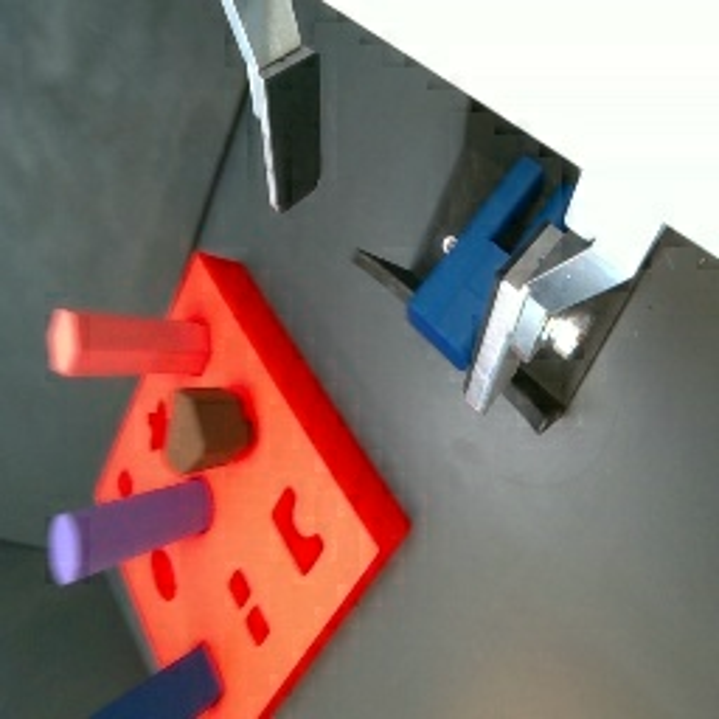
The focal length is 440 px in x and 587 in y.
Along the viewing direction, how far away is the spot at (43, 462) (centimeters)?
Looks like 46.9 centimeters.
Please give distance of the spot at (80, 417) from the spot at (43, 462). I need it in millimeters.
Roughly 58 millimeters in a straight line.
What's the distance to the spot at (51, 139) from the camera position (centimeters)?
Somewhere near 37.4 centimeters.
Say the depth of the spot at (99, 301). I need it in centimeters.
Close to 42.7 centimeters.
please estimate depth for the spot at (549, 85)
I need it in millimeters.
Its depth is about 70 millimeters.
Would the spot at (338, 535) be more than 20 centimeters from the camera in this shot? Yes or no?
Yes.
